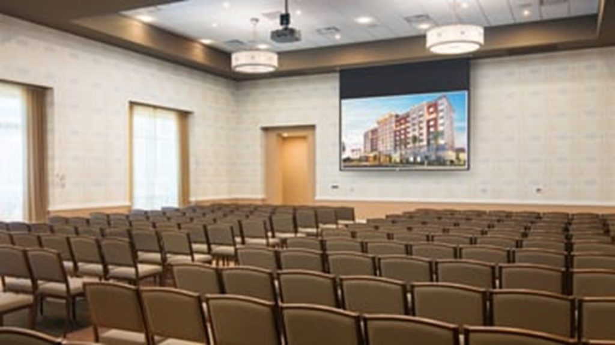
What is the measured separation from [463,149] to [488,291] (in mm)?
10460

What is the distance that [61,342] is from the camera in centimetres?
225

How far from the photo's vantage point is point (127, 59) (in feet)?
41.1

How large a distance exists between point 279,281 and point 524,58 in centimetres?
1141

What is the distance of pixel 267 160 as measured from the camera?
54.0 feet

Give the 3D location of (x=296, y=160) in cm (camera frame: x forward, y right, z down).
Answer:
(1719, -37, -39)

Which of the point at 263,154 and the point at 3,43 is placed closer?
the point at 3,43

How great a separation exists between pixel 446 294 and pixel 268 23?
31.9 ft

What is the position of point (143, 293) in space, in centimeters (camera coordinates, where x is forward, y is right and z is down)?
(335, -105, 78)

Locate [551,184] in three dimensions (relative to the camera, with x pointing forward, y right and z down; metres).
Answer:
(12.79, 5.99, 0.29)

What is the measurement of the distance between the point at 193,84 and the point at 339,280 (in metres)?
11.8

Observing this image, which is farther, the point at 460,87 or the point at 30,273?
the point at 460,87

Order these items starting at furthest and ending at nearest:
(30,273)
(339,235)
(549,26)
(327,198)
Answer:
(327,198)
(549,26)
(339,235)
(30,273)

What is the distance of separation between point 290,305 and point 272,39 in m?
8.08

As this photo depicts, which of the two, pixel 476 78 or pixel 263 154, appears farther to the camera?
pixel 263 154

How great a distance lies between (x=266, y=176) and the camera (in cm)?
1641

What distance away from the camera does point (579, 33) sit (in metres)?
11.6

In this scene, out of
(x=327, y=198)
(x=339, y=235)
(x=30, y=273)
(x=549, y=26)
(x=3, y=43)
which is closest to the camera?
(x=30, y=273)

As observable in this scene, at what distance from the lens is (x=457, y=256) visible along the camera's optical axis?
5.35 meters

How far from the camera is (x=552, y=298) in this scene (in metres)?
3.12

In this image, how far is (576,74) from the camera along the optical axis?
12.6 metres

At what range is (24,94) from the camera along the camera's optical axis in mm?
10578

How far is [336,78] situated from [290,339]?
12886mm
